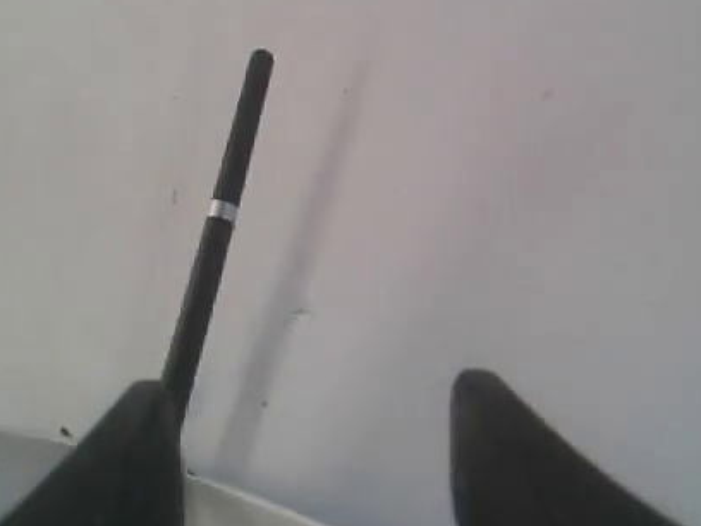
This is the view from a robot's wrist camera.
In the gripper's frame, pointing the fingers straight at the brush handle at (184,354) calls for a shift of 0.039 m left and 0.076 m down.
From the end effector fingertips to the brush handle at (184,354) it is 0.183 m.
